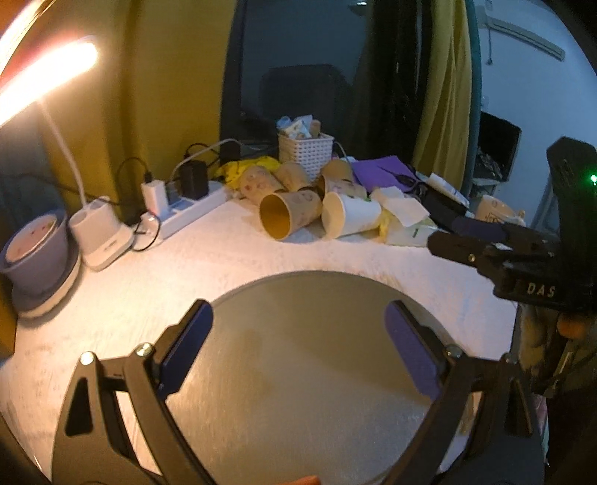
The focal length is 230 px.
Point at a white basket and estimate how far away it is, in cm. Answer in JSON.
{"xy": [312, 152], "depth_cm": 46.3}
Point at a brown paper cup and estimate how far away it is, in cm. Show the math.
Position in the image: (280, 219)
Endpoints: (262, 225), (315, 192)
Span in pixels = sqrt((315 - 262)^2 + (225 - 192)^2) = 62 px
True span: about 10.1 cm
Distance from the camera = focal length * true span / span in pixels = 230 * 10.1 / 62 = 37.5 cm
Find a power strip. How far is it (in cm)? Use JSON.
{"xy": [183, 213], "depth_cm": 35.8}
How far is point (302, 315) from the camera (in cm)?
23.9
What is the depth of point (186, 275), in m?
0.275
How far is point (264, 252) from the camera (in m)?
0.328
